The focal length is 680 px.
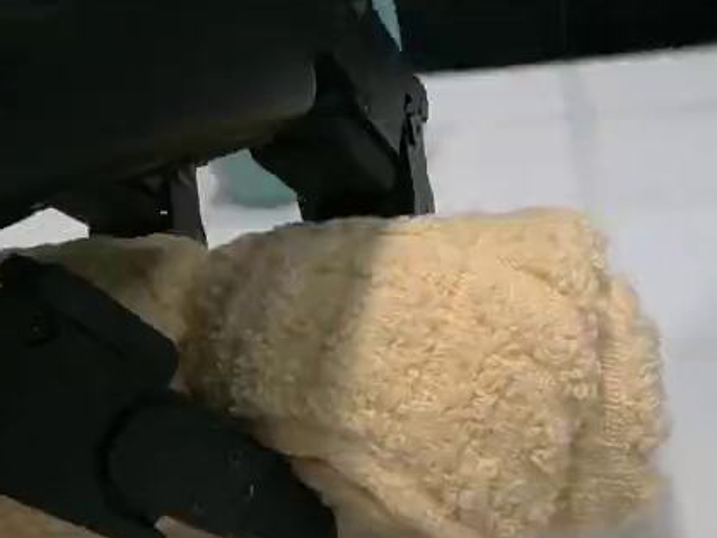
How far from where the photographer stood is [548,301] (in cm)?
10.4

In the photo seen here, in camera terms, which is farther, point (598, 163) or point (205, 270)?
point (598, 163)

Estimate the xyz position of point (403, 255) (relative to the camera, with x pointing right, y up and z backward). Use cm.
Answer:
(0.7, 0.2, -11.0)

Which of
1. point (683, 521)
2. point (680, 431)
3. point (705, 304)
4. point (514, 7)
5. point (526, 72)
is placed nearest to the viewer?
point (683, 521)

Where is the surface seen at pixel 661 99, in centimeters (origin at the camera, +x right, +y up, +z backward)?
(15.3, 8.6, -34.8)

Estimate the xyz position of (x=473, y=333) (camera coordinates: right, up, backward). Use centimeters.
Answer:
(1.7, -1.0, -10.3)

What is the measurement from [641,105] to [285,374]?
1.002 feet

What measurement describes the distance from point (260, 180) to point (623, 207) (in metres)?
0.162

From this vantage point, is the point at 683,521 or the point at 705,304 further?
the point at 705,304

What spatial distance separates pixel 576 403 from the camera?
0.340 ft

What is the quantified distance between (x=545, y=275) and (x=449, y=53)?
2.364ft

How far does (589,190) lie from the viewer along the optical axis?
11.18 inches

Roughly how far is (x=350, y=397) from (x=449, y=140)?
27.0cm

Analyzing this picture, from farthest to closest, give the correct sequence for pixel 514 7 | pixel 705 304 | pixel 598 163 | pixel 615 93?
pixel 514 7, pixel 615 93, pixel 598 163, pixel 705 304

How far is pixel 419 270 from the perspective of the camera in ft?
0.354

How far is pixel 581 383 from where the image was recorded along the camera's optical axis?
0.103 meters

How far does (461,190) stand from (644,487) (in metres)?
0.202

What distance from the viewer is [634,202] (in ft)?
0.885

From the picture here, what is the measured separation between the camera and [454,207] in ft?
0.958

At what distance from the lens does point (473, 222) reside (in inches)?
4.54

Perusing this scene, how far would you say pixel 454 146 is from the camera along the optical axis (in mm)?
348

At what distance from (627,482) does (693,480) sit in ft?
0.189

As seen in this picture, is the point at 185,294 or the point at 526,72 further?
the point at 526,72
